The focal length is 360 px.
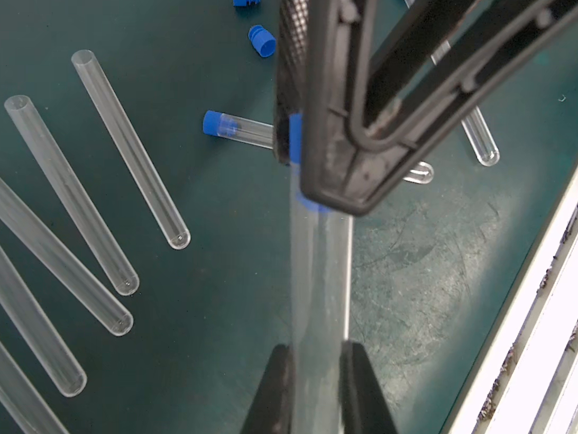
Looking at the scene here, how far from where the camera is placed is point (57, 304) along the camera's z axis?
239mm

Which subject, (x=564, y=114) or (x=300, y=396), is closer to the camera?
(x=300, y=396)

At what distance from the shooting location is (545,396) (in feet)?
0.723

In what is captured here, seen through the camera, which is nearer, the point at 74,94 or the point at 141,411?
the point at 141,411

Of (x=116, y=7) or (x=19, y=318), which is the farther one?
(x=116, y=7)

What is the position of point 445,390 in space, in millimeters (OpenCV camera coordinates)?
(97, 98, 225)

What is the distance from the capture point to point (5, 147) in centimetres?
25.3

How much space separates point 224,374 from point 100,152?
0.523 ft

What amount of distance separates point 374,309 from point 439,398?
0.203 feet

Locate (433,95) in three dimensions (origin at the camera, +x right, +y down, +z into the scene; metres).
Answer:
(0.028, -0.022, 0.064)

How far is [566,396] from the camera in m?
0.219

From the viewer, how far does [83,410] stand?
0.232m

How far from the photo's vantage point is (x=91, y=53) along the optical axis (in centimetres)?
25.9

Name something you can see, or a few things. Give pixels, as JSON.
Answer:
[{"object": "clear test tube", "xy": [318, 280]}]

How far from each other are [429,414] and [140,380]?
174 millimetres

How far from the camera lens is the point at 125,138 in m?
0.250

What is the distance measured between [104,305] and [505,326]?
253 millimetres

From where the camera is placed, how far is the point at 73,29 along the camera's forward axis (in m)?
0.262
